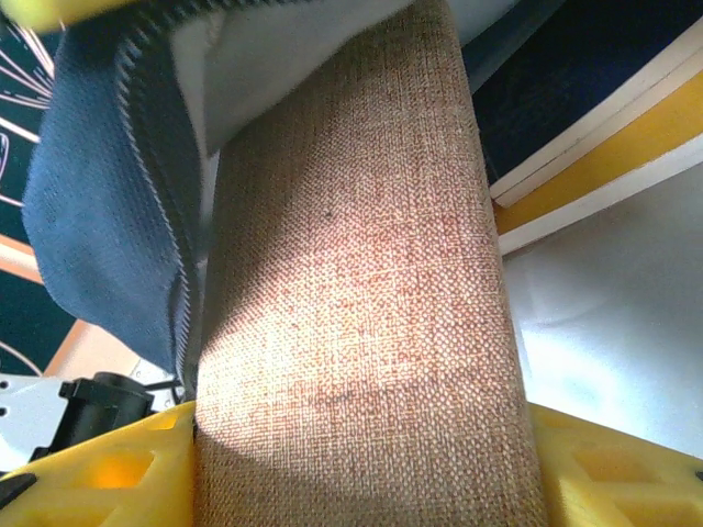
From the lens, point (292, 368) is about 0.068 m away.
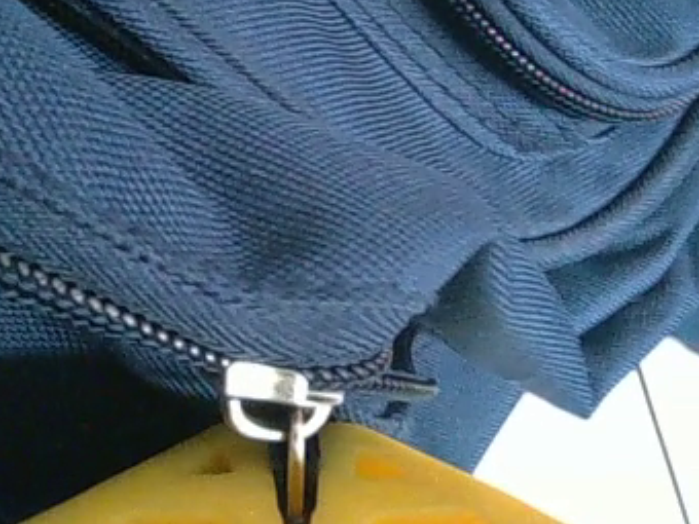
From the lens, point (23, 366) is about 0.087 m away.
